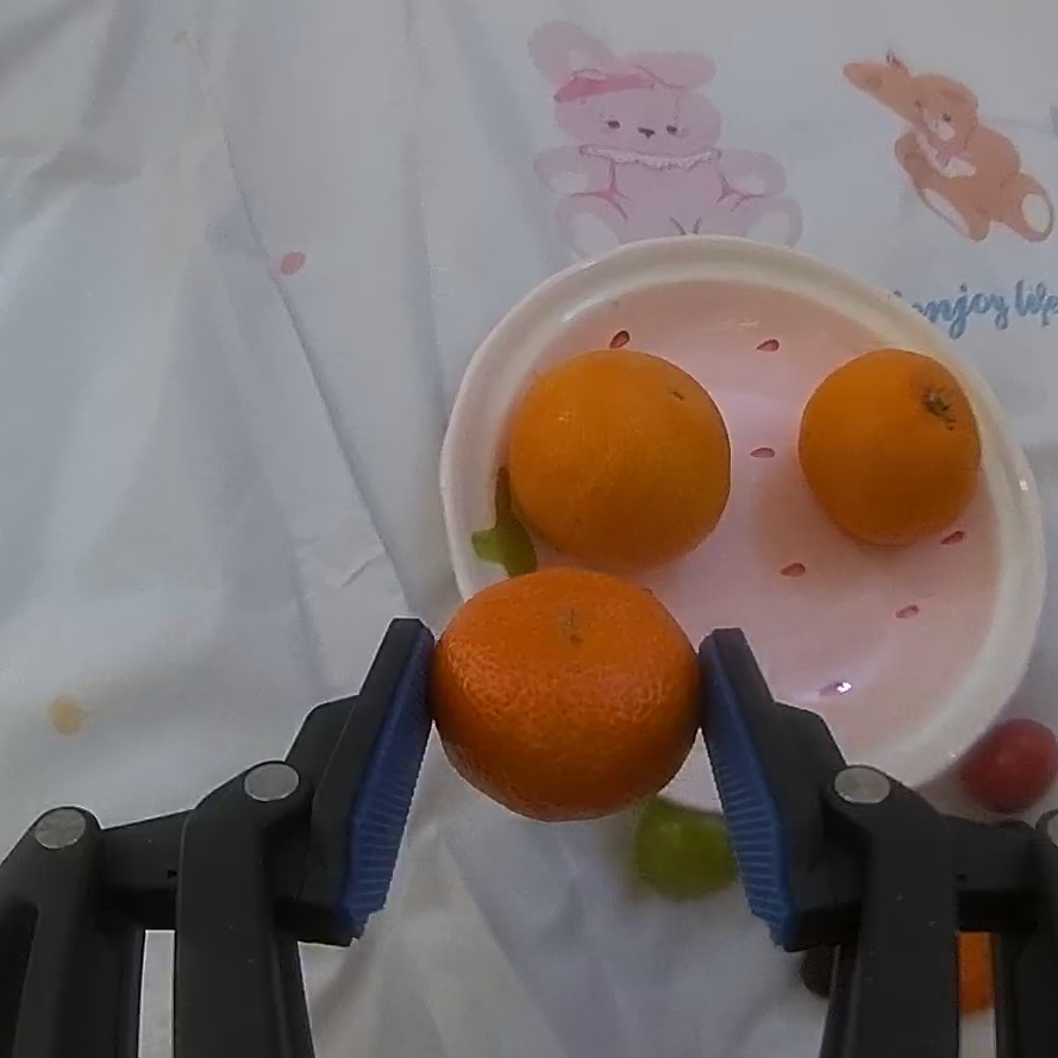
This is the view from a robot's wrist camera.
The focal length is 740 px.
closer one (the white cartoon-print cloth located at (205,175), the large orange located at (562,675)): The large orange
the large orange located at (562,675) grasp width: 4 centimeters
distance between the pink-and-white round plate located at (906,649) and the green fruit located at (681,852): 10 centimeters
distance from camera to the pink-and-white round plate located at (906,649): 21 centimeters
